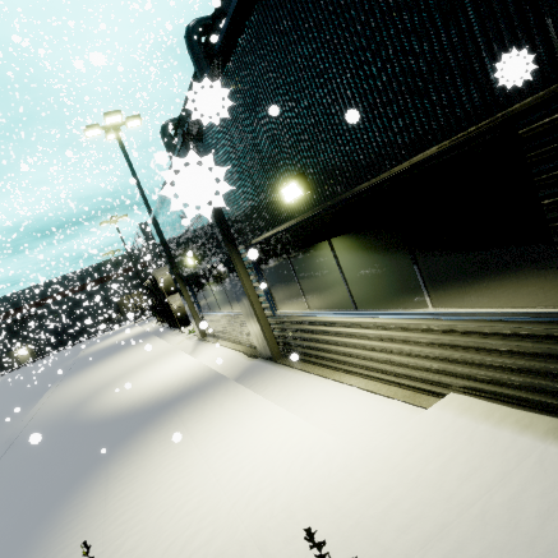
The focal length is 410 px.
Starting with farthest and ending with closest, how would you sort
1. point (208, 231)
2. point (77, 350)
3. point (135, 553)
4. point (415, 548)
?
point (77, 350) → point (208, 231) → point (135, 553) → point (415, 548)

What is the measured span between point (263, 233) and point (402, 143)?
3.86 meters

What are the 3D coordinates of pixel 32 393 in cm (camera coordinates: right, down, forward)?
(-1329, 621, 2254)

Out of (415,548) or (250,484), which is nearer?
(415,548)

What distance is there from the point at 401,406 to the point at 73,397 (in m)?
12.9

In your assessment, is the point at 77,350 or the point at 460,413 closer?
the point at 460,413

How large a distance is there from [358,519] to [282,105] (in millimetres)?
4499

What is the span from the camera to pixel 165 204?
536 inches

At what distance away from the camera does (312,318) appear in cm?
680

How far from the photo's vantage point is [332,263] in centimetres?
577

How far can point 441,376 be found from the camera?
4391mm

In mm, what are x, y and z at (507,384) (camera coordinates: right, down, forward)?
(2066, 953, 3610)

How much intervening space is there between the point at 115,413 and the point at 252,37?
832cm

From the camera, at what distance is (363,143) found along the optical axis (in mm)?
4069

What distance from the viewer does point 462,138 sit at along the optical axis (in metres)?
3.07

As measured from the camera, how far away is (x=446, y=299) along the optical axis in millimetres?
4060

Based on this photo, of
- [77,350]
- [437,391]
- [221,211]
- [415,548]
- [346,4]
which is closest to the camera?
[415,548]

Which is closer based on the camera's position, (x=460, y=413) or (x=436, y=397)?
(x=460, y=413)

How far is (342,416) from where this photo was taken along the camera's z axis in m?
5.16

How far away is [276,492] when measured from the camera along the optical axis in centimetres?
388

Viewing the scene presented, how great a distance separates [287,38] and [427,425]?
4.32m

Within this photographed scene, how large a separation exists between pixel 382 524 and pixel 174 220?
463 inches

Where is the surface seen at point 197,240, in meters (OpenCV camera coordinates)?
(-2.30, -1.09, 11.70)
